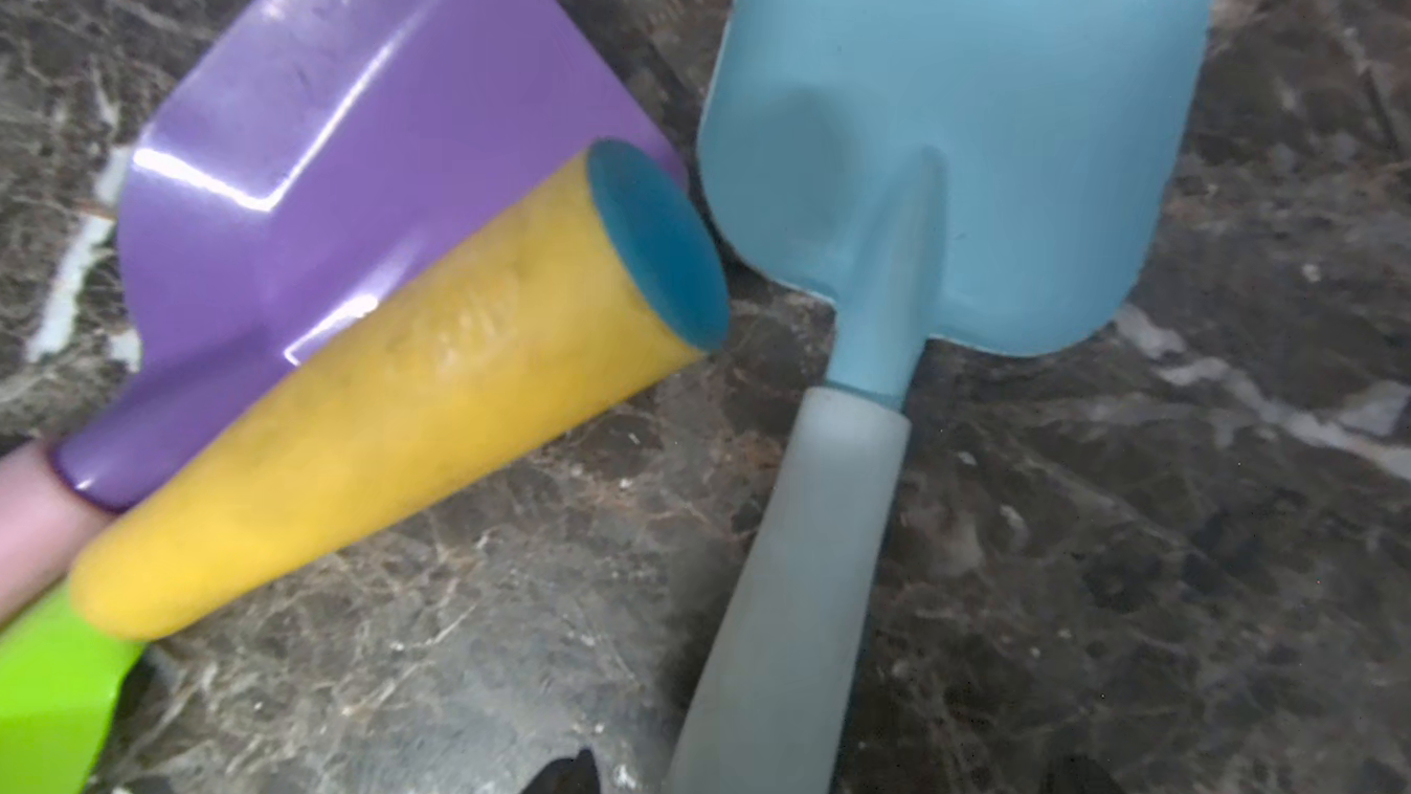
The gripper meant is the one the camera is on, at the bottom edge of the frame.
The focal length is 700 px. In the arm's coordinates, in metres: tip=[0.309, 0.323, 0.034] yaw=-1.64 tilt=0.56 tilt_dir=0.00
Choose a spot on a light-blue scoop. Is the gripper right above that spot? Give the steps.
Light-blue scoop: pixel (957, 70)
Spot straight below the gripper: (821, 719)
Gap right in the image ≈ 0.023 m
Gap up in the image ≈ 0.102 m
Image right, in the arm's axes = (cos(yaw), sin(yaw)) = (cos(-1.64), sin(-1.64)) = (-0.069, -0.998)
Image up, in the arm's axes = (-sin(yaw), cos(yaw)) = (0.998, -0.069)
Move = gap right · image right + gap up · image up = 0.023 · (-0.069, -0.998) + 0.102 · (0.998, -0.069) = (0.100, -0.030) m
Goal = tip + move = (0.309, 0.323) + (0.100, -0.030) = (0.409, 0.293) m
Distance to move = √(0.100² + (-0.030)²) = 0.104 m
Lined up (within 0.02 m)? 0.104 ≥ 0.02, so no
